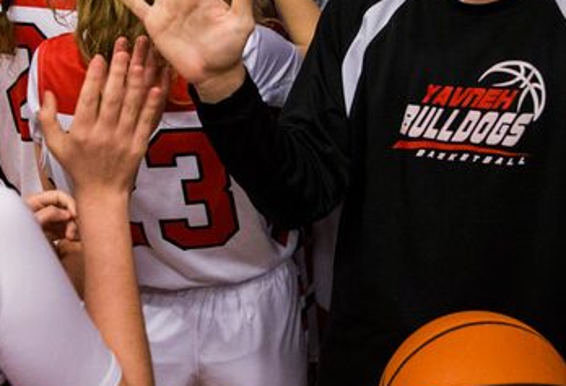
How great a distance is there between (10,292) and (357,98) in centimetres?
90

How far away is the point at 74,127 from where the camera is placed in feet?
4.10

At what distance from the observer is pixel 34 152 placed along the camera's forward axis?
2.11 metres

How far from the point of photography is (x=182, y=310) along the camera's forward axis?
1.99 metres

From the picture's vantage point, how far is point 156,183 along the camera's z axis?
1.88 meters

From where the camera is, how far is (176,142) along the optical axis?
184 cm

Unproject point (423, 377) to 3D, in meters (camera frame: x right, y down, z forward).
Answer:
(0.21, 0.28, 1.51)

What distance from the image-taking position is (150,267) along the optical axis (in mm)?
1969

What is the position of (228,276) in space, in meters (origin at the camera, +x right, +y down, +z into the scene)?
(-0.11, 0.17, 1.97)

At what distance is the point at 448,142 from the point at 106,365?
0.79m

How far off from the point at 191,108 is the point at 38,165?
479mm

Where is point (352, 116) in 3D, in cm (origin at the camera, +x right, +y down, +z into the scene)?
(12, -14, 173)

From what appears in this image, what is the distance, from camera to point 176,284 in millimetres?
1977

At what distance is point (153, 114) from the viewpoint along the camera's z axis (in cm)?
129

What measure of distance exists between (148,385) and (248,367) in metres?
0.83

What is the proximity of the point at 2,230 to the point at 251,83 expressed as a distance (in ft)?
2.11

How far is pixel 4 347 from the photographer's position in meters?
1.00

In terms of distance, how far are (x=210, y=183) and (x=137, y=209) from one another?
0.16m
